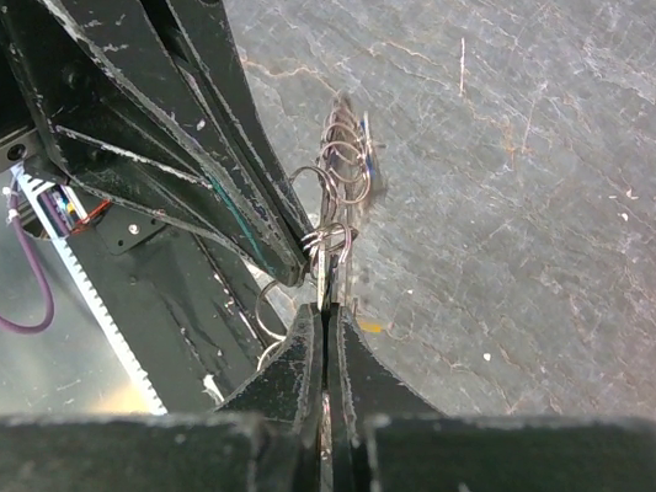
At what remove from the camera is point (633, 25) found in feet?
1.888

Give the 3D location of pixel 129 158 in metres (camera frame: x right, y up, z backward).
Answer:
(-0.059, 0.026, -0.159)

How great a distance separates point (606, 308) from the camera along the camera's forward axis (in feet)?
1.714

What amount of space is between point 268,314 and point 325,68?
0.274 metres

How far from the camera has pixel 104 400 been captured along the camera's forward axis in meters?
0.528

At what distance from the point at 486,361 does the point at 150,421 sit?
52.3 cm

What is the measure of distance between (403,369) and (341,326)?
0.418 metres

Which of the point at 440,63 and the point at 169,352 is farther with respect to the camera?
the point at 440,63

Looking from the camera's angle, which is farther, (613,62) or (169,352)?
(613,62)

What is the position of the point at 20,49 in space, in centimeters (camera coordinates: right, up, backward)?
(-7.5, 4.8, -13.0)

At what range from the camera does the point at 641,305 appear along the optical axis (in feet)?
1.710

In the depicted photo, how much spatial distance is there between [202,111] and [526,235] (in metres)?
0.470

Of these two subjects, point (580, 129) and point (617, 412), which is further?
point (580, 129)

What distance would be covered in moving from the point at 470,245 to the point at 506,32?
24.3 centimetres

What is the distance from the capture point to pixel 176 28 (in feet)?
0.422

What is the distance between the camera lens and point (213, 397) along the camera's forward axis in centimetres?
52.0

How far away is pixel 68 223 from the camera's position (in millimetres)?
564

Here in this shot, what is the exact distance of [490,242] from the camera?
540 millimetres

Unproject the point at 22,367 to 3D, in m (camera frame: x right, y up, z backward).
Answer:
(-0.310, -0.124, -0.537)

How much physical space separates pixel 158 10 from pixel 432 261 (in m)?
0.443

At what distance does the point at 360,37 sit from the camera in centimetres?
58.8
